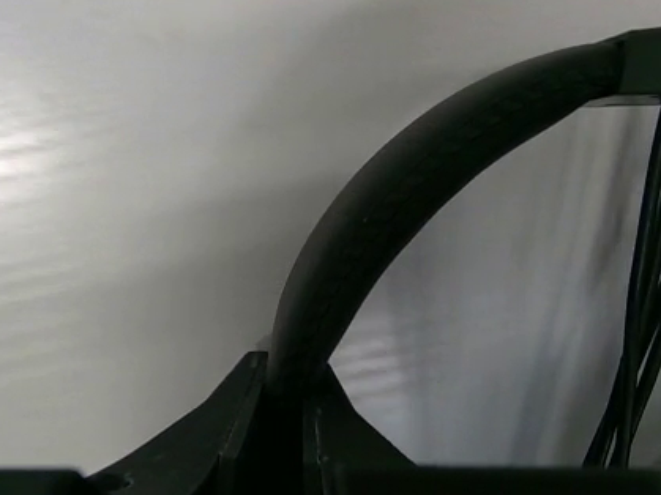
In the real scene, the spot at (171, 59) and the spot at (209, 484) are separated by 0.092 meters, point to point.
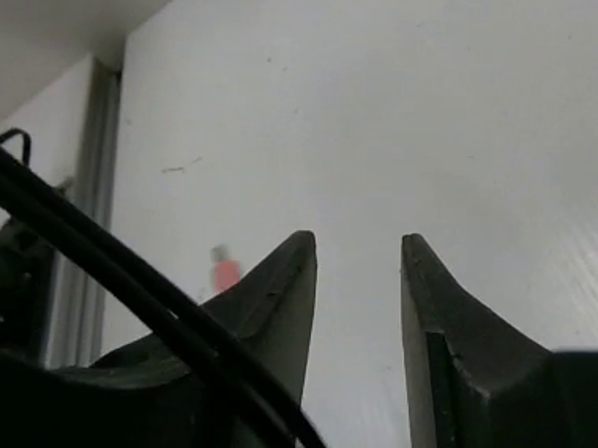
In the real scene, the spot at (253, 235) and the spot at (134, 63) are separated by 0.324 meters, point to point.
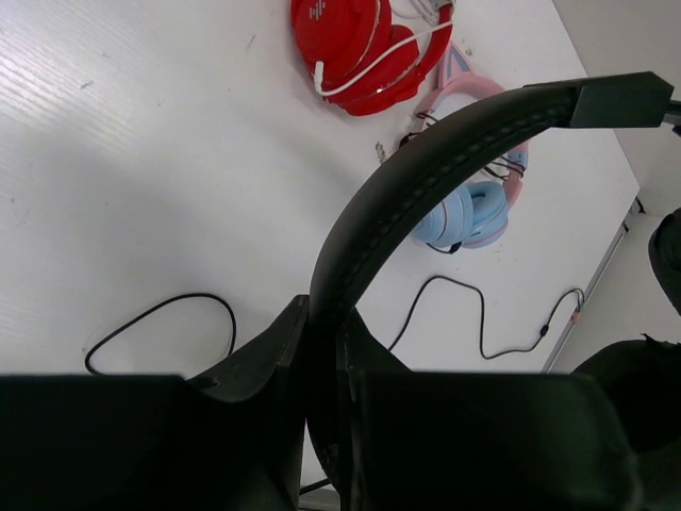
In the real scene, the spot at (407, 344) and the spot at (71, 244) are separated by 0.399 meters, point to point.
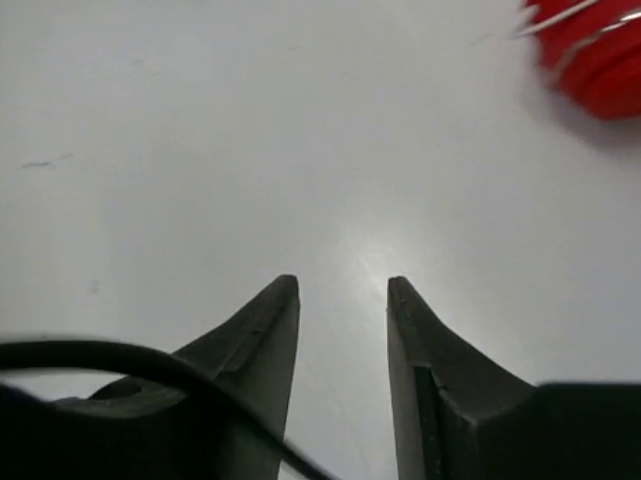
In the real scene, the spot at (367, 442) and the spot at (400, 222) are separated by 0.119 meters, point to point.
